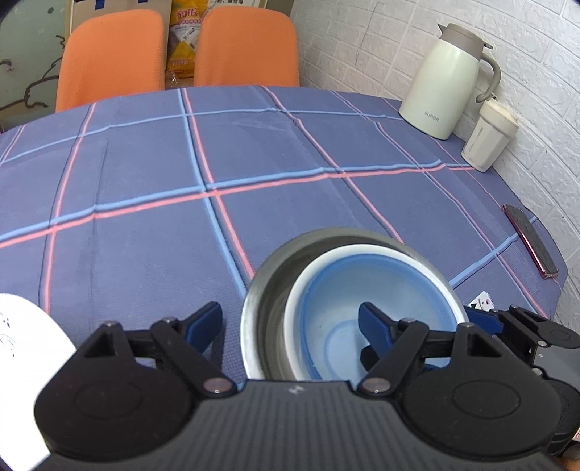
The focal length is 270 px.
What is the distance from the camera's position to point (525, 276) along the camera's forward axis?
0.274 m

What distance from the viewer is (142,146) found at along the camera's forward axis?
0.832 feet

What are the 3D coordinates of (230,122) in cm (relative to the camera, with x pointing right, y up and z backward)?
(-9.0, 15.5, -32.3)

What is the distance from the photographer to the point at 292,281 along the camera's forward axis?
142mm

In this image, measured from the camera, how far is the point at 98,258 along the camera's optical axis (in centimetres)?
16.0

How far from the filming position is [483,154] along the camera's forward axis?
16.92 inches

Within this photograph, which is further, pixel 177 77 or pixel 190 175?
pixel 177 77

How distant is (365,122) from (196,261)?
38.2 centimetres

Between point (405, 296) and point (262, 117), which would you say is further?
point (262, 117)

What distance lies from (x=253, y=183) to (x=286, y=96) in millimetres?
262

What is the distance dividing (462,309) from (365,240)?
7.8 centimetres

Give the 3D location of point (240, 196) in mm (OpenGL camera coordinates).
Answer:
(-53, 40, -238)

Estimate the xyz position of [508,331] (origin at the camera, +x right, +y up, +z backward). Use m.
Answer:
(0.152, -0.066, -0.143)

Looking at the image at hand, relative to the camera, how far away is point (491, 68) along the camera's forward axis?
0.395 m

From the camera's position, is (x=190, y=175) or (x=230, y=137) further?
(x=230, y=137)

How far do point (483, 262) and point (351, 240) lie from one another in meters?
0.210

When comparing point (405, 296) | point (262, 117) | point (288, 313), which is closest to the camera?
point (288, 313)

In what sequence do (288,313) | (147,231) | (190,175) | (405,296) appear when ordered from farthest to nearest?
(190,175) > (147,231) > (405,296) > (288,313)

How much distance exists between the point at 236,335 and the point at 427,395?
12.9 centimetres

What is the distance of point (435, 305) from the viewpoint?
0.493ft

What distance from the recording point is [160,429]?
0.040 m

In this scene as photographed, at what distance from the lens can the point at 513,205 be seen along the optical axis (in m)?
0.402

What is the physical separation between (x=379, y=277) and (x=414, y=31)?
759mm
